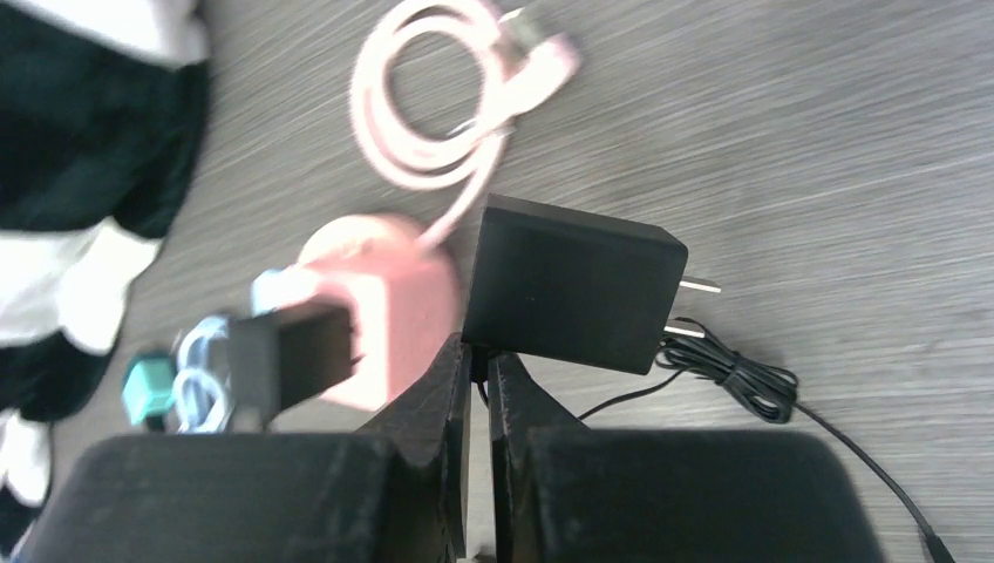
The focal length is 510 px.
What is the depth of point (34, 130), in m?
0.29
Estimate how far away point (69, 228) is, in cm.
34.8
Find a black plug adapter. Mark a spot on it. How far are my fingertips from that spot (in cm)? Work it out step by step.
Where the fingertips would meet: pixel (480, 349), depth ≈ 14.9 cm
Black plug adapter: pixel (578, 272), depth ≈ 12.0 cm
Ahead = object depth − fingertip depth = 12.0 − 14.9 = -2.9 cm
Right of the fingertips ≈ 2.4 cm
Down from the fingertips ≈ -2.2 cm
Straight-line distance = √(ahead² + right² + down²) = √((-2.9)² + 2.4² + (-2.2)²) = 4.4 cm
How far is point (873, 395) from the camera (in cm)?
22.0
